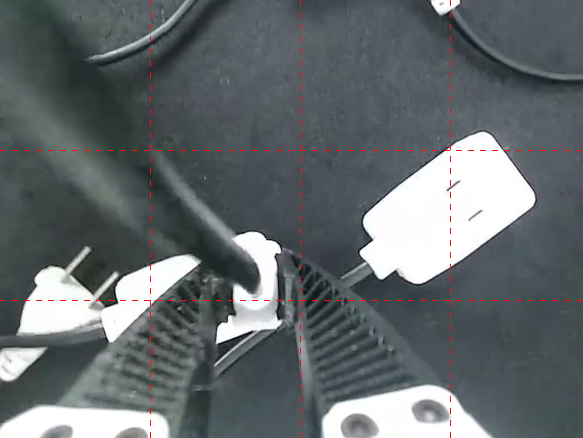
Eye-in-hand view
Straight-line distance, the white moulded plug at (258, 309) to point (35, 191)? 9.6 centimetres.
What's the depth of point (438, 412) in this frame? 7.9 centimetres.
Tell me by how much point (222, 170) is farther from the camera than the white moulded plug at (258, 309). 4.4 centimetres.
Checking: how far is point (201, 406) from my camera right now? 9.0 centimetres.
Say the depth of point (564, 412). 16.6 centimetres.
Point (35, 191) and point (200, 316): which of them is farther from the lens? Point (35, 191).
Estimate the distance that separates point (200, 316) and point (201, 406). 1.9 centimetres.
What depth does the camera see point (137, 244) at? 16.0 centimetres.
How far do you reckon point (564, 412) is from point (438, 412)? 12.0 centimetres.
